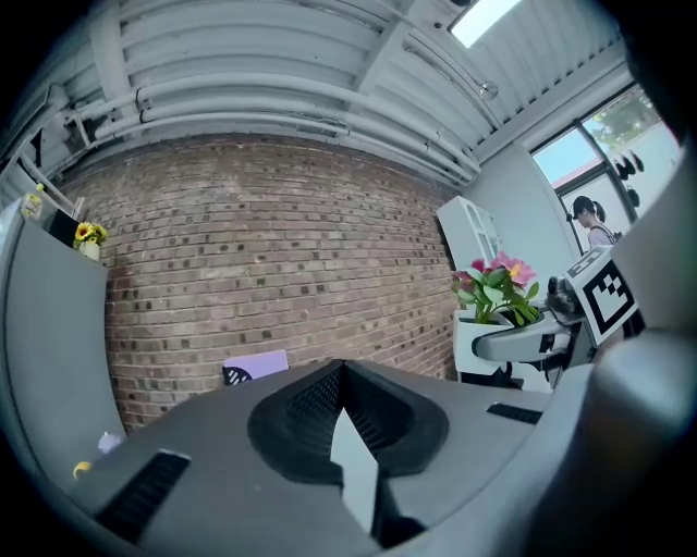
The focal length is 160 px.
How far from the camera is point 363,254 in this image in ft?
3.222

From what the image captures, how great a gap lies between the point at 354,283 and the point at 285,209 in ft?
1.855

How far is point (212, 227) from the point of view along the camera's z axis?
2.138 ft

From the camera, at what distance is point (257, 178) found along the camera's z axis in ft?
2.677

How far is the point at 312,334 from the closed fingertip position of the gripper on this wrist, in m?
0.679

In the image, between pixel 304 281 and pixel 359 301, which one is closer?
pixel 304 281

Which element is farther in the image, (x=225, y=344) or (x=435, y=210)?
(x=435, y=210)

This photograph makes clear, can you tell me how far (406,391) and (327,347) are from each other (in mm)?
745

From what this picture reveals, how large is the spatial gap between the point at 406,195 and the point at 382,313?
1.148 meters

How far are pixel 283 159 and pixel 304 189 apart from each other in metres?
0.307

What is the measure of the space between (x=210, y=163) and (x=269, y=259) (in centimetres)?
77.0

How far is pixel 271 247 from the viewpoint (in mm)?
759

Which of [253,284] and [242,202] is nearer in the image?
[253,284]

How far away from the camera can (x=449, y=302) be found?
4.051 ft

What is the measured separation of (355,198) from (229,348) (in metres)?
1.144

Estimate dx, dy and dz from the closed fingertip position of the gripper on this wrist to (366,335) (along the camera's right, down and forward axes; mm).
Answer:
(92, 251, 738)

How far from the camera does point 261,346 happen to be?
0.628 metres

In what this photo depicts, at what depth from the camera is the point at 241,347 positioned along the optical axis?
59.1 centimetres

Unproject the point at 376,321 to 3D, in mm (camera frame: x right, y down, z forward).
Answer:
(160, 240, 896)

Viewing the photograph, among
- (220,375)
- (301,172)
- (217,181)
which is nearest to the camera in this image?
(220,375)

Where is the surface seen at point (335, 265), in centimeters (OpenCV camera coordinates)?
(-6.4, -7.0, 88.3)

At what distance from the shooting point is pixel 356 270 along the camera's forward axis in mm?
930

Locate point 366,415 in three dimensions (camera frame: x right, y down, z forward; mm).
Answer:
(11, 77, 77)

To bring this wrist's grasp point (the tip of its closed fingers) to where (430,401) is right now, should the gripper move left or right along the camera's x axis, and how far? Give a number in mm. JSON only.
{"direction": "right", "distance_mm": 27}

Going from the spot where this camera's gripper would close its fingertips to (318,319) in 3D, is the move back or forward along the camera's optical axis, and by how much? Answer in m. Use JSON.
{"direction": "forward", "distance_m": 0.657}

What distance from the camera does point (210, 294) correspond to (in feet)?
1.935

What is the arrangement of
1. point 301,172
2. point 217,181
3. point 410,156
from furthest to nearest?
1. point 410,156
2. point 301,172
3. point 217,181
